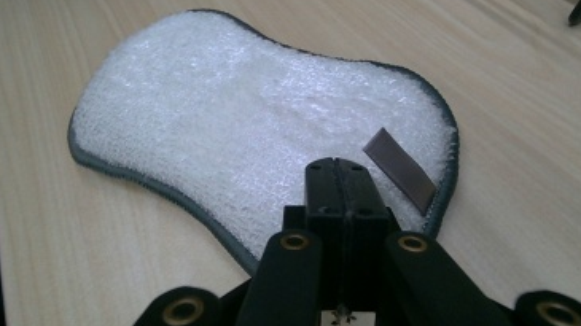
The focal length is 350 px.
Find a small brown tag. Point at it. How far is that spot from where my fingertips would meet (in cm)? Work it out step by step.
Where the fingertips would meet: pixel (326, 180), depth ~ 11.2 cm
Small brown tag: pixel (397, 167), depth ~ 10.8 cm
Ahead = object depth - fingertip depth = 10.8 - 11.2 = -0.4 cm
Right of the fingertips ~ 2.2 cm
Down from the fingertips ~ -0.4 cm
Straight-line distance = sqrt(ahead**2 + right**2 + down**2) = sqrt((-0.4)**2 + 2.2**2 + (-0.4)**2) = 2.3 cm
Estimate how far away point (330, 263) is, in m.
0.077
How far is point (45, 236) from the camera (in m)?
0.144
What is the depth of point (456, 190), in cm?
12.8
